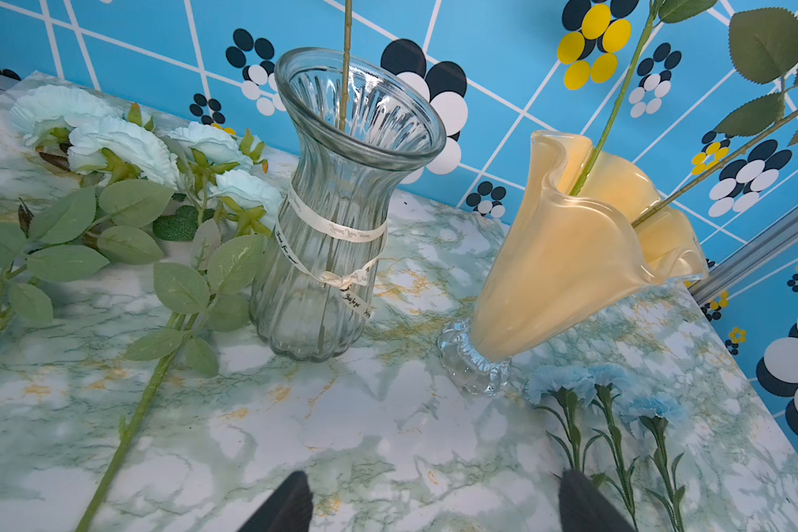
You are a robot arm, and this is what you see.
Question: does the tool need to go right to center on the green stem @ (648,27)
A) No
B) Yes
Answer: B

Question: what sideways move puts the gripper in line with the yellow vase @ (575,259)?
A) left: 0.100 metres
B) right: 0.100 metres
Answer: B

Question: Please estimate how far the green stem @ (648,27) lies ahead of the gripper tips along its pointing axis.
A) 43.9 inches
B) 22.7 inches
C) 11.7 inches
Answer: C

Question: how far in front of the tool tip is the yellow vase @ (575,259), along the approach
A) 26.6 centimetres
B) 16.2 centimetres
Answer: B

